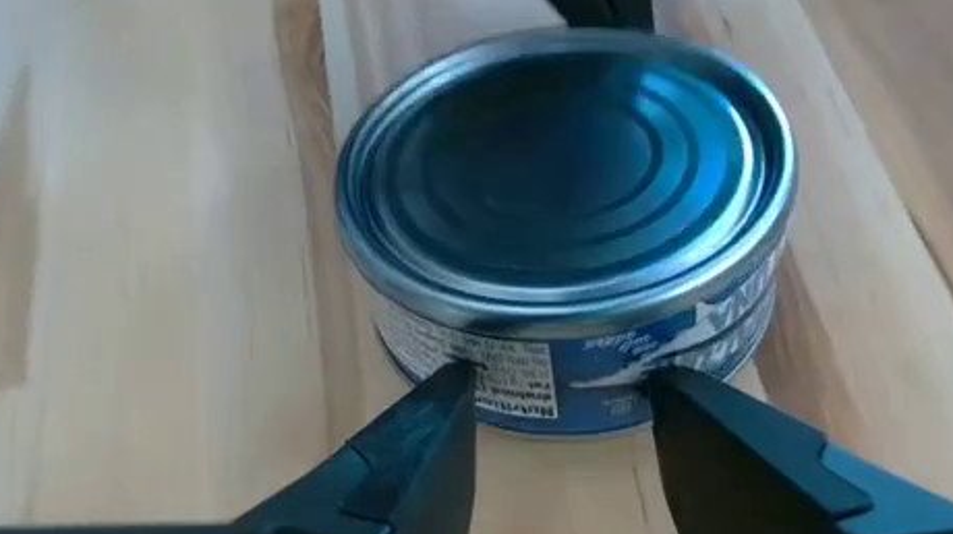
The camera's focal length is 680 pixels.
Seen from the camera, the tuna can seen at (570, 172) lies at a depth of 120 millimeters.
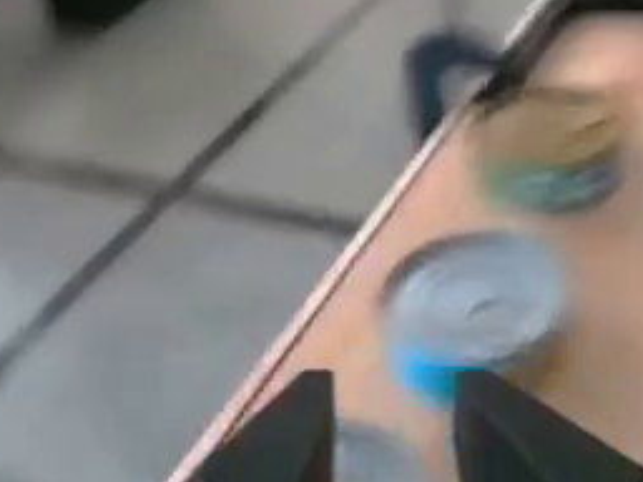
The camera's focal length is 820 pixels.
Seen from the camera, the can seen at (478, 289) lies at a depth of 375 millimeters.
